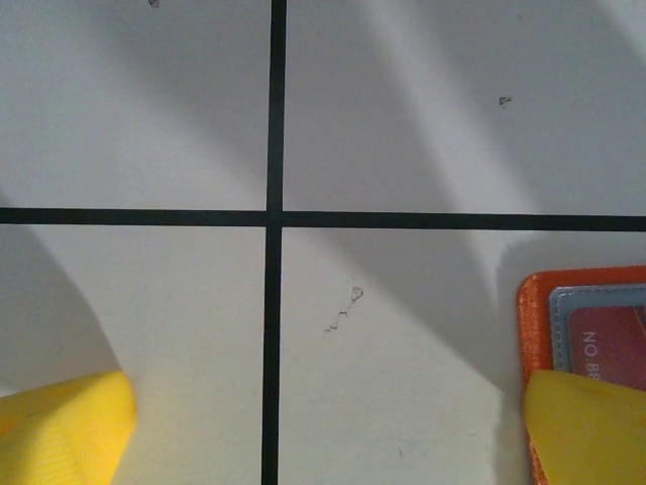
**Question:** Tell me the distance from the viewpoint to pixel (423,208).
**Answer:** ~99 millimeters.

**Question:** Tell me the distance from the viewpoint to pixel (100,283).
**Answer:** ~96 millimeters.

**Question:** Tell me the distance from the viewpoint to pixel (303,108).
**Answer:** ~100 millimeters.

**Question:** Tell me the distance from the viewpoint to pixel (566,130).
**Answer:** ~101 millimeters.

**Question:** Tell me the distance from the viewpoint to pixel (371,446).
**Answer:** ~94 millimeters.

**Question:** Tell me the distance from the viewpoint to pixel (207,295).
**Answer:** ~96 millimeters.

